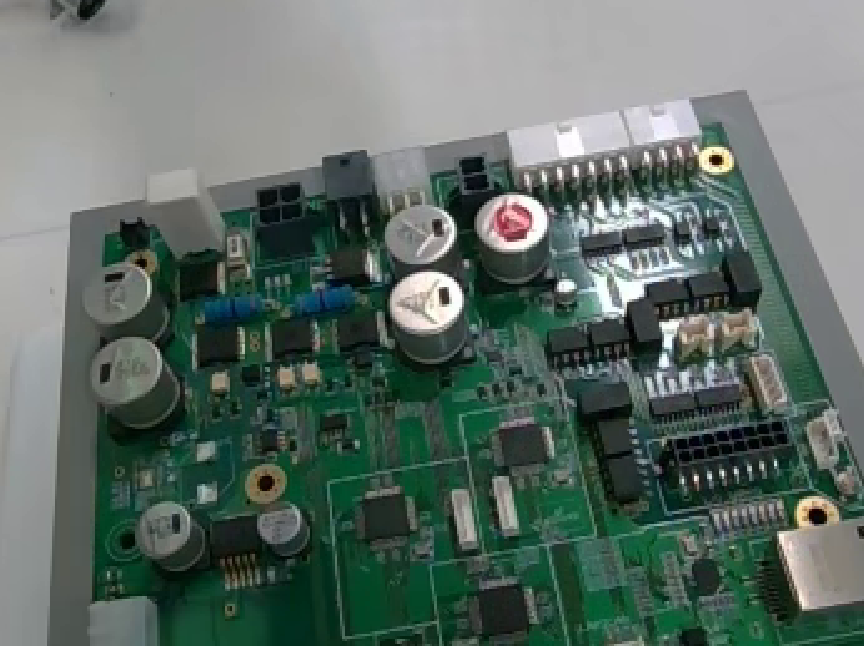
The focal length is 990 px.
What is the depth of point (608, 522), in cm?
21.2
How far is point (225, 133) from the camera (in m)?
0.484
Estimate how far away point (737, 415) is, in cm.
21.9
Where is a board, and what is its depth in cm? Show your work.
Position in the image: (675, 535)
Edges: (95, 500), (824, 377)
Apparent size = sqrt((824 - 95)^2 + (500 - 377)^2) = 739 px
Real size ≈ 16.9 cm
Distance = focal length * real size / apparent size = 990 * 16.9 / 739 = 22.6 cm
